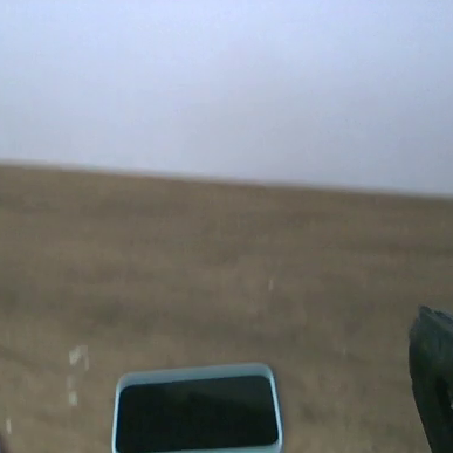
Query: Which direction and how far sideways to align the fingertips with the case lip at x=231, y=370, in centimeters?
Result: Right by 3.7 cm
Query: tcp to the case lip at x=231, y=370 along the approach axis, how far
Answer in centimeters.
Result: 24.9 cm
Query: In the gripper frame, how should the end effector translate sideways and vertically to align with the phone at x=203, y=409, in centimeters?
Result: Right by 0.9 cm, down by 30.3 cm
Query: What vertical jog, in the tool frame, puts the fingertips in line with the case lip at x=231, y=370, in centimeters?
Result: Down by 29.1 cm
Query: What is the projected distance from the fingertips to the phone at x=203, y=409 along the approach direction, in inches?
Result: 8.4 in
